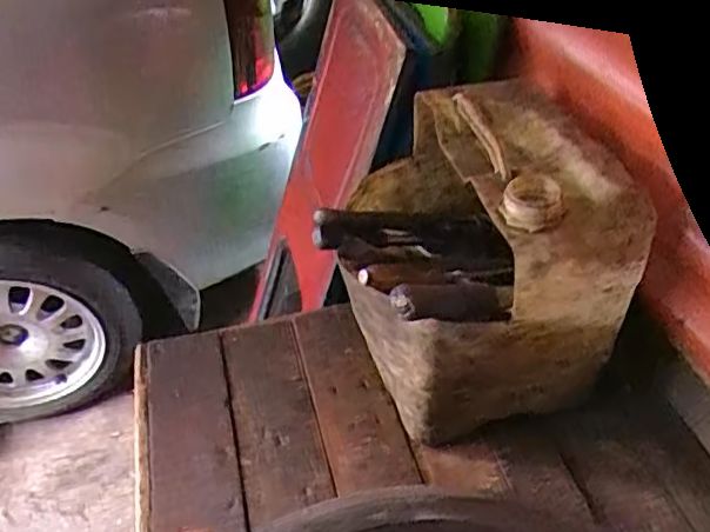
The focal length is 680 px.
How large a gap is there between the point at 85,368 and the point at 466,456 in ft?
3.77

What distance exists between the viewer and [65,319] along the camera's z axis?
1.52 m

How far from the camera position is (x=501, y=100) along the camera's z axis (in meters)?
0.75

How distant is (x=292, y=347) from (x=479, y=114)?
0.38m

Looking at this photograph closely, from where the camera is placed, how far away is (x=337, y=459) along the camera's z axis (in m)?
0.77

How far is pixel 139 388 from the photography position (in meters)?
0.85

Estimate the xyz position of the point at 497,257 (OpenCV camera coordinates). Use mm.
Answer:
(168, -10, 807)

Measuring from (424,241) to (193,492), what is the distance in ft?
1.27

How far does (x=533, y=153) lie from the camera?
2.377 feet

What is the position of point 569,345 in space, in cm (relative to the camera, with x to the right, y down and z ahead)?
(22.4, 8.3, 71.6)

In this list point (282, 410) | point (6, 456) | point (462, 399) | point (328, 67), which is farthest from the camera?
point (6, 456)

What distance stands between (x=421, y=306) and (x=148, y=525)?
14.42 inches

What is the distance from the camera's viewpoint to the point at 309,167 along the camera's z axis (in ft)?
4.28

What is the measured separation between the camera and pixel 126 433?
1.63 meters

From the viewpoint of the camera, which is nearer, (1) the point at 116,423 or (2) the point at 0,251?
(2) the point at 0,251

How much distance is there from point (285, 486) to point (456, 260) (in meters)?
0.32

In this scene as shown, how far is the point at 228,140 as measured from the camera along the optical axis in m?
1.44

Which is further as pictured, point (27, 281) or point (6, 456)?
point (6, 456)

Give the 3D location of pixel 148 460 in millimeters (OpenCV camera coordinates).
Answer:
(-231, 218, 765)

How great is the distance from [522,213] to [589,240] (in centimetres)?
6.6

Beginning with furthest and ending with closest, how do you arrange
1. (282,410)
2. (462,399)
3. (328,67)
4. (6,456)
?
(6,456)
(328,67)
(282,410)
(462,399)

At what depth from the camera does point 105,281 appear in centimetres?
149.0

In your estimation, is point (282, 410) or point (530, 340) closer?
point (530, 340)
